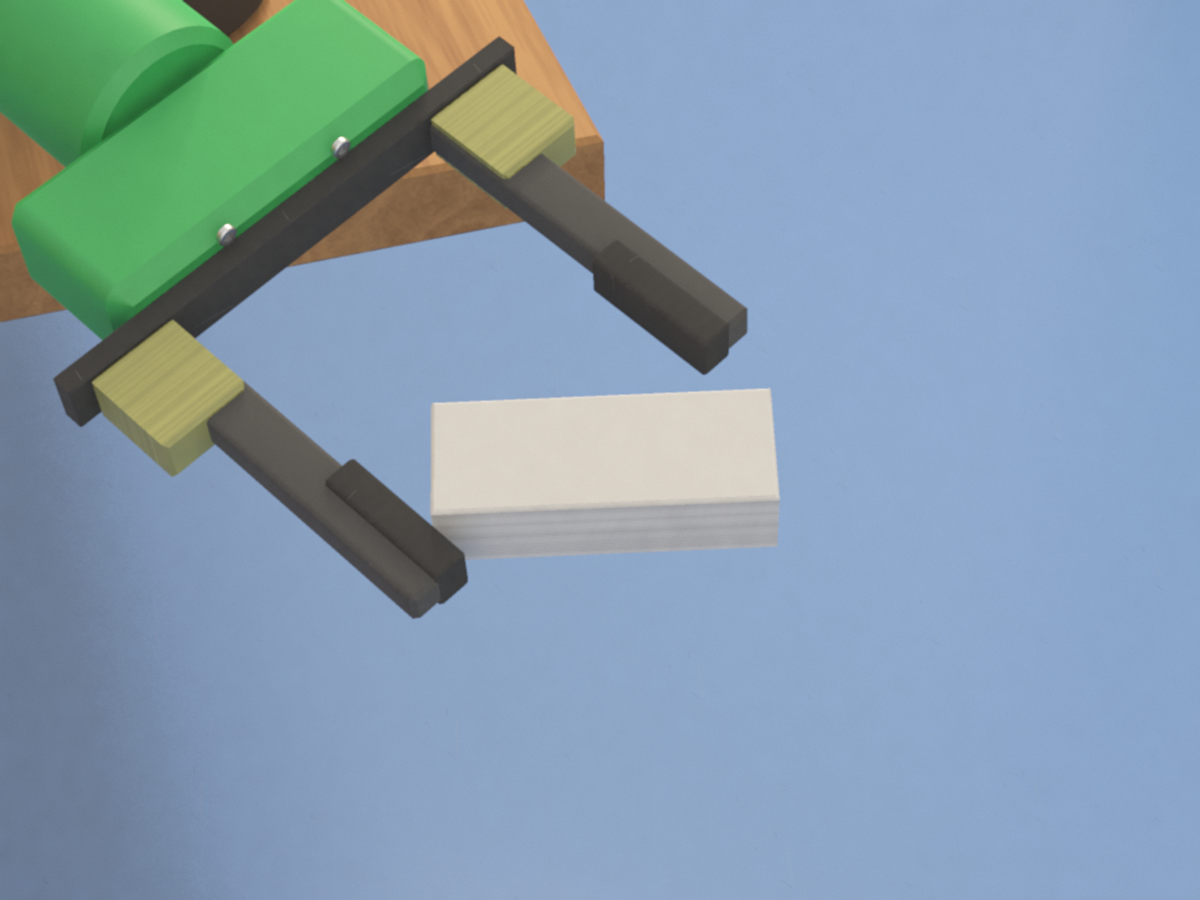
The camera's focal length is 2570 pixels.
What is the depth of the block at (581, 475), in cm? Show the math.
Actual size ≈ 7.1 cm
Endpoints: (431, 482), (776, 467)
Size in pixels = sqrt((776 - 431)^2 + (482 - 467)^2) = 345 px
Depth = focal length * actual size / size in pixels = 2570 * 7.1 / 345 = 52.9 cm
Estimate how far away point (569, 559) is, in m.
1.800
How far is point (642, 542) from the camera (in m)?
0.538
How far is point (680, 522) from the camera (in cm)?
53.2
